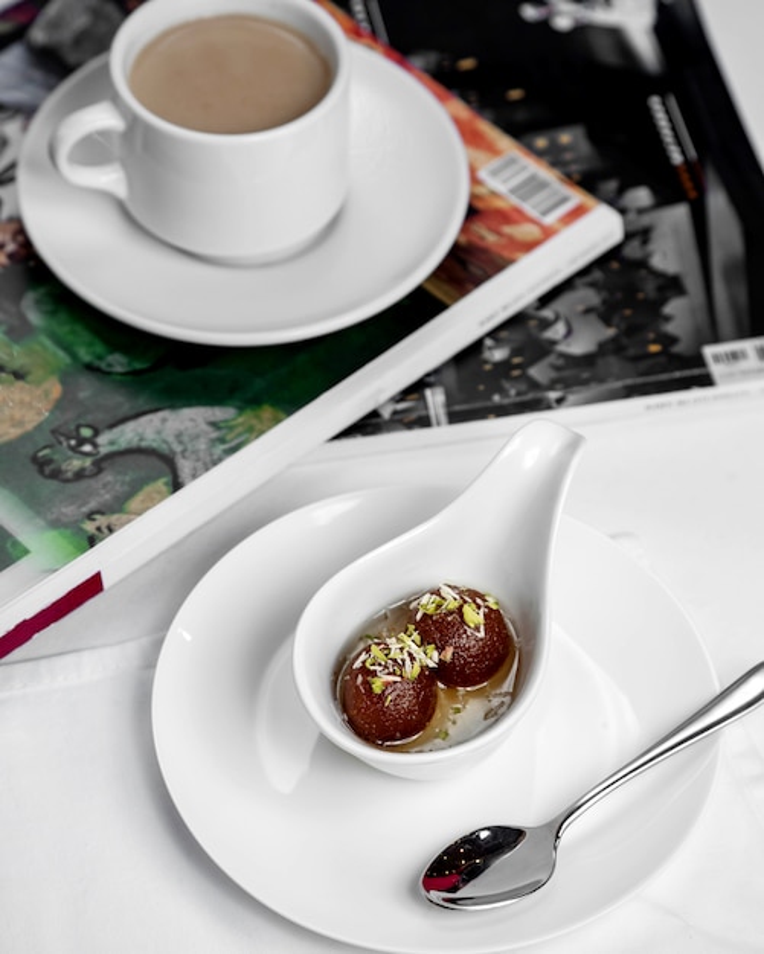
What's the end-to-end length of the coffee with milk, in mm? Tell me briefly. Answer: It's 67 millimeters long.
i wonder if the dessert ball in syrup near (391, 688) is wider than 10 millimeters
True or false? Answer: True
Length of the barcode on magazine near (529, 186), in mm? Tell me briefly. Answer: 35 millimeters end to end.
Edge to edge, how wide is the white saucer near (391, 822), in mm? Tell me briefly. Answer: It measures about 161 millimeters.
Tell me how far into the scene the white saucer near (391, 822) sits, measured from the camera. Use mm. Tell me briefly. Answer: That's 576 millimeters.
